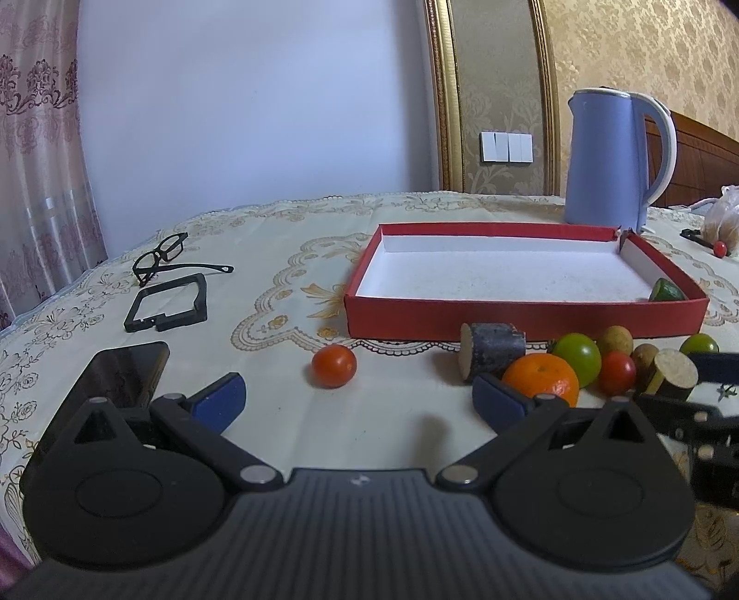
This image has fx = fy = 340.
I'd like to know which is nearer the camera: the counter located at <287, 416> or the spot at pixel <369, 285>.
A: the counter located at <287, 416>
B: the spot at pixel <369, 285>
A: the counter located at <287, 416>
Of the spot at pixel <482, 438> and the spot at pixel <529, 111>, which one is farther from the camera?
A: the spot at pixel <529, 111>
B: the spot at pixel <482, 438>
A: the spot at pixel <529, 111>
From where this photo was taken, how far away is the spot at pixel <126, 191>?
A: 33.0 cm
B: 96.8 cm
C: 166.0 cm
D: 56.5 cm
B: 96.8 cm
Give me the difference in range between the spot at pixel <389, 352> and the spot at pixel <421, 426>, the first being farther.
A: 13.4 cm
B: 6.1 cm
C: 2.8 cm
B: 6.1 cm
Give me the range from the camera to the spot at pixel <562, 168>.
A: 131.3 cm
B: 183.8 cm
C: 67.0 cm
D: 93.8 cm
D: 93.8 cm
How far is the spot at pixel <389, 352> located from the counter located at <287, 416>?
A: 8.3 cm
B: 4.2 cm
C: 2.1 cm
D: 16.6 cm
A: 8.3 cm
